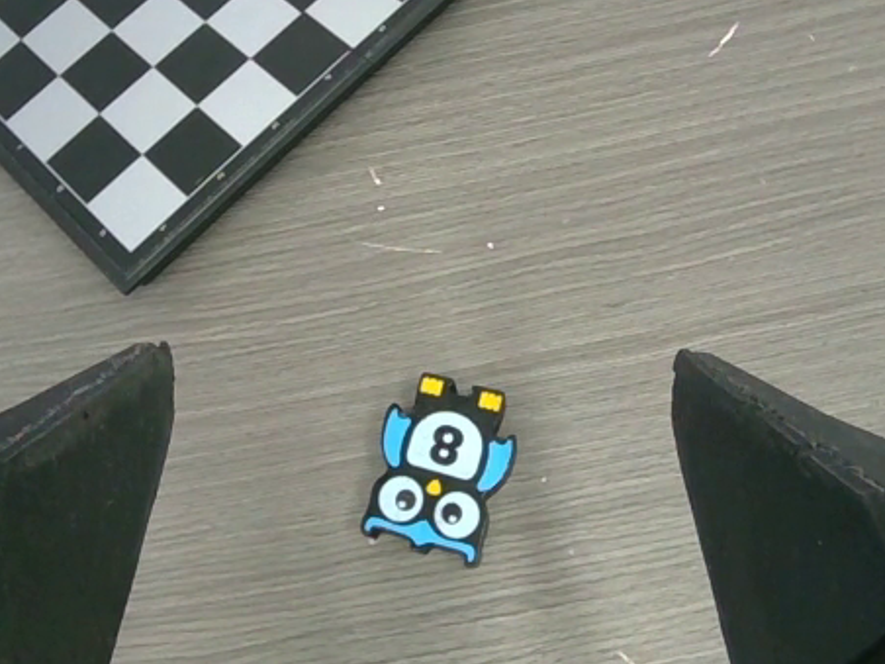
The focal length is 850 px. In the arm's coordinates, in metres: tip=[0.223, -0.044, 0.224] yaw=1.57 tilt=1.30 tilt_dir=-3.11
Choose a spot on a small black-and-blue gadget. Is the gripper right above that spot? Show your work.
Small black-and-blue gadget: pixel (437, 473)
Spot straight below the gripper: (477, 514)
Offset right in the image ≈ -0.015 m
Offset up in the image ≈ 0.016 m
Image right, in the arm's axes = (cos(yaw), sin(yaw)) = (cos(1.57), sin(1.57)) = (0.001, 1.000)
Image up, in the arm's axes = (-sin(yaw), cos(yaw)) = (-1.000, 0.001)
Move = offset right × image right + offset up × image up = -0.015 × (0.001, 1.000) + 0.016 × (-1.000, 0.001) = (-0.016, -0.015) m
New position = tip + move = (0.223, -0.044) + (-0.016, -0.015) = (0.207, -0.059) m
Distance to move = √((-0.016)² + (-0.015)²) = 0.022 m
Lined up (within 0.02 m)? 0.022 ≥ 0.02, so no
